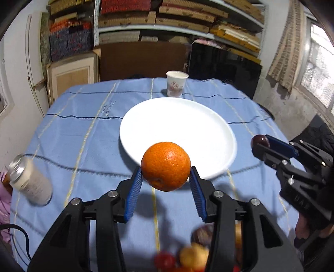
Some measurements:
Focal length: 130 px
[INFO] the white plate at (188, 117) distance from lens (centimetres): 34.3
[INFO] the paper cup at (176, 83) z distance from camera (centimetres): 38.9
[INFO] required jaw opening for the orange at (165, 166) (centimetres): 4.3
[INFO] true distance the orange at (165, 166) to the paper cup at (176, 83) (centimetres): 35.3
